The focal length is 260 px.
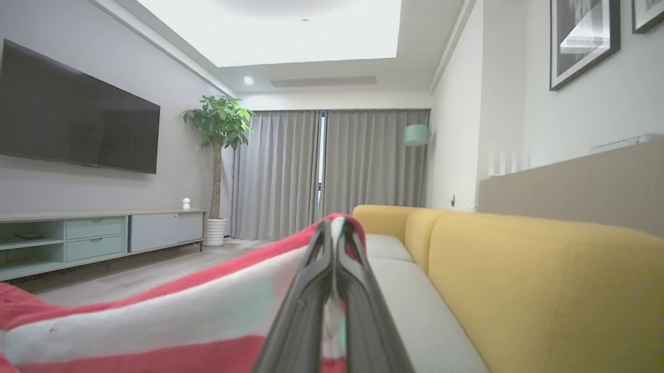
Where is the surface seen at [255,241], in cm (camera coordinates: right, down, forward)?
(-114.4, 50.7, 379.4)

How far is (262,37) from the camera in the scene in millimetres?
2581

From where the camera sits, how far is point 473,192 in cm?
170.9

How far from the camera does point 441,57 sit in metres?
2.730

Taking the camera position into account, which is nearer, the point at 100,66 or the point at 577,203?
the point at 577,203

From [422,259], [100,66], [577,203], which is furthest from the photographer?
[100,66]

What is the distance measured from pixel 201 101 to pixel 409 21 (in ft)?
8.318

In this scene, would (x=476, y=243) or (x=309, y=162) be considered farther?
(x=309, y=162)

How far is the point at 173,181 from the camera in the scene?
289.3cm

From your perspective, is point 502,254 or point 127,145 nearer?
point 502,254

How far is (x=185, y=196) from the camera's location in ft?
10.120

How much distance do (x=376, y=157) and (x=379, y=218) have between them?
1205 millimetres

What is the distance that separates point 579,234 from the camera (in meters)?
0.492

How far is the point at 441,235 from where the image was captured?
1.312m

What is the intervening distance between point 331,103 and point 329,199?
138.1 centimetres

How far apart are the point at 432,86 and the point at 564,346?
3.448m

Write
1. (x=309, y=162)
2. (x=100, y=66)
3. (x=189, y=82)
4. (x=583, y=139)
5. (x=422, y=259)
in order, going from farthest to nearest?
1. (x=309, y=162)
2. (x=189, y=82)
3. (x=100, y=66)
4. (x=422, y=259)
5. (x=583, y=139)

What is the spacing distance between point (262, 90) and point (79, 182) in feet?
8.543

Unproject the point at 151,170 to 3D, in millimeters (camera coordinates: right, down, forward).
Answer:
(-1807, -363, 2517)

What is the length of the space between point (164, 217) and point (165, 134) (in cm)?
100.6

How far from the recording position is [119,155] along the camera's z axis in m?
2.188

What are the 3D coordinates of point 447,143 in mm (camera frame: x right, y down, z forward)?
(1113, -618, 2462)

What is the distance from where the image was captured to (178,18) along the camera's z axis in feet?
7.677
